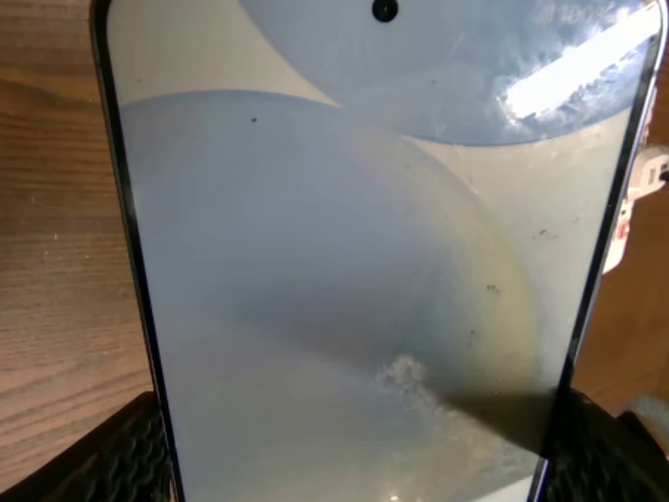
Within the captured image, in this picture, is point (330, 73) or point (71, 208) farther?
point (71, 208)

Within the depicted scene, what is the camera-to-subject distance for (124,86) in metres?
0.068

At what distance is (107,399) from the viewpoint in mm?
308

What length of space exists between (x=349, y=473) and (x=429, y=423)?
0.066 feet

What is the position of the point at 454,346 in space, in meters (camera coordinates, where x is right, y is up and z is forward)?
(0.021, -0.017, 0.085)

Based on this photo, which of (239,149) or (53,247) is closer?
(239,149)

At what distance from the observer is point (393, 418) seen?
9.1 cm

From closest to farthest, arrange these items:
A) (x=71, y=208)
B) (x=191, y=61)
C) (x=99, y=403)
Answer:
(x=191, y=61) < (x=71, y=208) < (x=99, y=403)

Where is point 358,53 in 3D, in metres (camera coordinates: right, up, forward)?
(0.003, 0.028, 0.067)

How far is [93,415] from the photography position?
307 millimetres

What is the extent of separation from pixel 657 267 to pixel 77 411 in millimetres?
741

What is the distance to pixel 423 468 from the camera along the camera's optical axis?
0.096 m

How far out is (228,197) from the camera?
0.074 metres

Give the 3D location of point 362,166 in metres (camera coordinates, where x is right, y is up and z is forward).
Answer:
(0.004, 0.013, 0.073)

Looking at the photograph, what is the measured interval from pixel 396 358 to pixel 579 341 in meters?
0.033

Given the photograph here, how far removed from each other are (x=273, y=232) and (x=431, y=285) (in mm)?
28

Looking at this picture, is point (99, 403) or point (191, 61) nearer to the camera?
point (191, 61)

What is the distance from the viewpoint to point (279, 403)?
90 mm

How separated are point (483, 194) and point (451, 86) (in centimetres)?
1.7

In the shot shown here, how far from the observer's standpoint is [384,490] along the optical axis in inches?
3.84

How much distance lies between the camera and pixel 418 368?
3.41 inches

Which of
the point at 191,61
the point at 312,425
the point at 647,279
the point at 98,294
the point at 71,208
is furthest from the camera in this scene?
the point at 647,279

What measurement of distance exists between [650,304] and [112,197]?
756 mm
